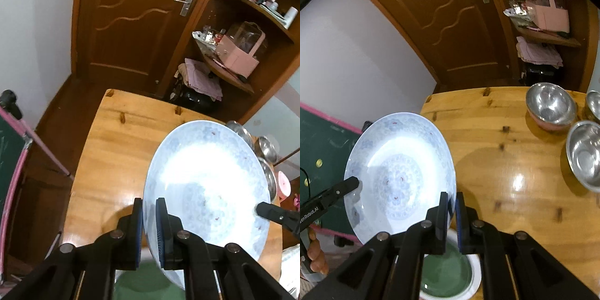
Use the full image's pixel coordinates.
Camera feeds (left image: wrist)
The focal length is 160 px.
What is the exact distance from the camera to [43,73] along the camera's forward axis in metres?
0.831

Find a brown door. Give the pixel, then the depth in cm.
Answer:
[132, 31], 100.2 cm

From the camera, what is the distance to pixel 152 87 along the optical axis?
1.475 meters

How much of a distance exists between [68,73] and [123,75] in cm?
52.3

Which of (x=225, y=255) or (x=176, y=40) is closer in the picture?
(x=225, y=255)

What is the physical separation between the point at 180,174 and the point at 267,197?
127 millimetres

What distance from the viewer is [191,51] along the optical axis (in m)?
1.098

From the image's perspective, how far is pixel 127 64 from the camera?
1278mm

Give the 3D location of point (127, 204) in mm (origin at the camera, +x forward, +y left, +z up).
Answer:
(312, 45, -110)

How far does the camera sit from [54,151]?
0.983 metres

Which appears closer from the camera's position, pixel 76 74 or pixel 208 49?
pixel 208 49

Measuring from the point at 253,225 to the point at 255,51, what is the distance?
88.2cm

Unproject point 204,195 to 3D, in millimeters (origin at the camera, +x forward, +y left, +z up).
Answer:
(162, -59, -48)

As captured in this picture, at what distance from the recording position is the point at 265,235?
0.139 meters

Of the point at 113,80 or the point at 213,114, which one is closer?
the point at 213,114

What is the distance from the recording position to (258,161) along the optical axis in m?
0.176

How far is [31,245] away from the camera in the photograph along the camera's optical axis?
0.643 meters

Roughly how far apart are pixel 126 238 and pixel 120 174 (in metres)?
0.271
